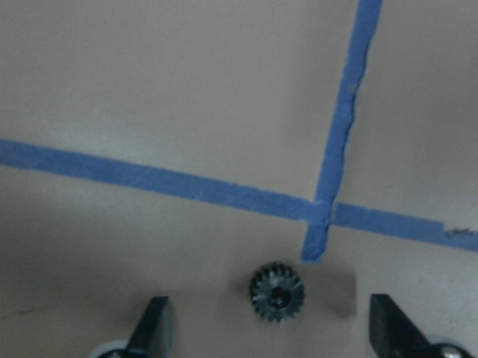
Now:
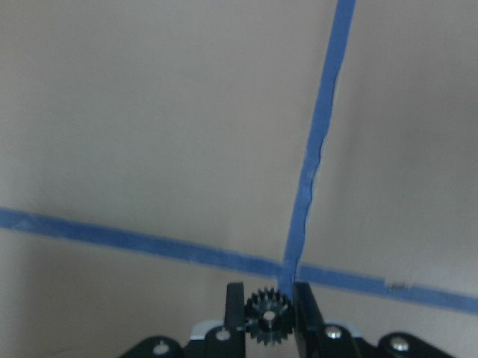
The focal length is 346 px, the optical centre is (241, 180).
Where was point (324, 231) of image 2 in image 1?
[368, 162]
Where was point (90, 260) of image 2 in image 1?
[69, 198]
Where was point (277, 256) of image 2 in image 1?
[307, 195]
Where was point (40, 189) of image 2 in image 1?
[1, 106]
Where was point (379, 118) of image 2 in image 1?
[444, 13]
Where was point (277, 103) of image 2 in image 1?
out of view
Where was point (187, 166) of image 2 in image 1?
[191, 76]
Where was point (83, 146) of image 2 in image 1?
[53, 48]
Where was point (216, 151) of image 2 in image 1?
[229, 56]
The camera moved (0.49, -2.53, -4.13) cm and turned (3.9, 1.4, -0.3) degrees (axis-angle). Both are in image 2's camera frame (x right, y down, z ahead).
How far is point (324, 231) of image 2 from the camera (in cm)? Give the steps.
In image 1: (368, 162)
Lens distortion: small
With the camera's turn undone = (368, 162) rotated by (-3.9, -1.4, 0.3) degrees = (358, 186)
Disparity in y = 186 - 231 = -45 px
Pixels from centre = 186 - 180 = 6 px
Depth = (focal length * move down - pixels from centre * move ahead) / disparity = (346 * (-2.53) - 6 * (-4.13)) / (-45) = (-875.38 - (-24.78)) / (-45) = -850.6 / (-45) = 18.9 cm
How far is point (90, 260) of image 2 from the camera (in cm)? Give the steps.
In image 1: (69, 198)
Lens distortion: small
With the camera's turn undone = (69, 198) rotated by (-3.9, -1.4, 0.3) degrees = (57, 221)
Disparity in y = 221 - 260 = -39 px
Pixels from centre = 221 - 180 = 41 px
Depth = (focal length * move down - pixels from centre * move ahead) / disparity = (346 * (-2.53) - 41 * (-4.13)) / (-39) = (-875.38 - (-169.33)) / (-39) = -706.05 / (-39) = 18.1 cm
